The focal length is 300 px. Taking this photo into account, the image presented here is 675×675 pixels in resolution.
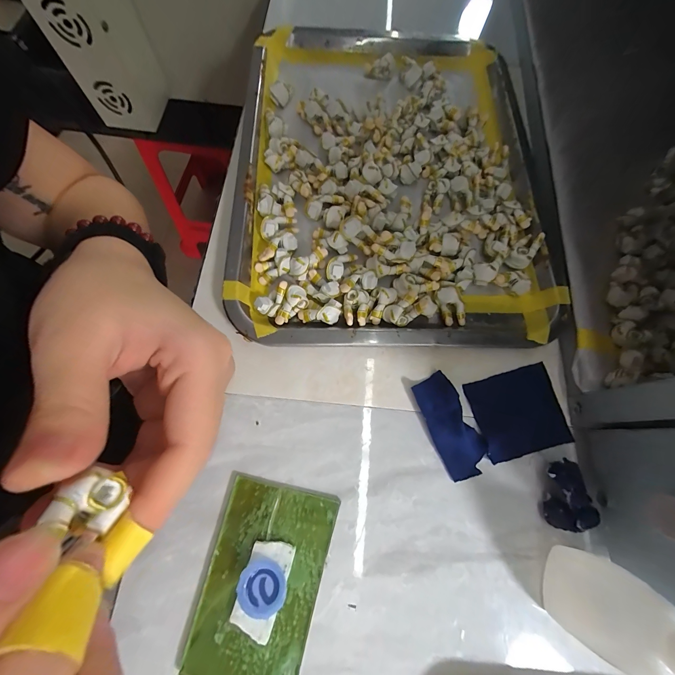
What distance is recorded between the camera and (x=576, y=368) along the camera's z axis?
0.220 m

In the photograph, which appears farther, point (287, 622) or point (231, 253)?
point (231, 253)

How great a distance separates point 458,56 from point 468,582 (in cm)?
48.4

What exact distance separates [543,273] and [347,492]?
23.6cm

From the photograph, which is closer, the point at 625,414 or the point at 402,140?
the point at 625,414

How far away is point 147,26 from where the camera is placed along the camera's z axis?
17.33 inches

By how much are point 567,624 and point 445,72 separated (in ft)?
1.534

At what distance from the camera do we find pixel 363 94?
309 mm

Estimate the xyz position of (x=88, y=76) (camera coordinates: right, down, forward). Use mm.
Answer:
(-355, -371, 431)

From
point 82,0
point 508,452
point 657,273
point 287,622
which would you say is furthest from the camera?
point 82,0

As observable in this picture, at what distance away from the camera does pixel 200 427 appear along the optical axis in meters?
0.106

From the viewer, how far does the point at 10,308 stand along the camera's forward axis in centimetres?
25.1

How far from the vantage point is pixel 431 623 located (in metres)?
0.180

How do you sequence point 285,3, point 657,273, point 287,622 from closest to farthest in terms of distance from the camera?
1. point 287,622
2. point 657,273
3. point 285,3

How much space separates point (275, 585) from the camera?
17.6 centimetres

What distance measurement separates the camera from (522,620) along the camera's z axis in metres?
0.183

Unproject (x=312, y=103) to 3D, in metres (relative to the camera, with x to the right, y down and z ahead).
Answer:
(-0.023, -0.220, 0.285)

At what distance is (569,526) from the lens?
0.620 feet

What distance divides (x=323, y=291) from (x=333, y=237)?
4.6 cm

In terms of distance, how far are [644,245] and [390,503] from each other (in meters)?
0.281

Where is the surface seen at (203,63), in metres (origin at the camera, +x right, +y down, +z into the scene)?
(-0.212, -0.433, 0.478)

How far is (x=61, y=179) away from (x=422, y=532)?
1.195 feet

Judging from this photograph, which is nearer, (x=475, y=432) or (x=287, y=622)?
(x=287, y=622)
